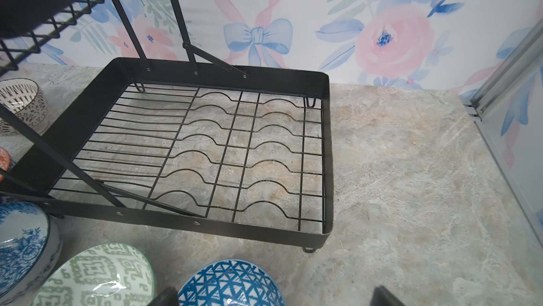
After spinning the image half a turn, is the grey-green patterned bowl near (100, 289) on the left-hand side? no
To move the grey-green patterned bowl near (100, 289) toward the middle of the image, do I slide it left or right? right
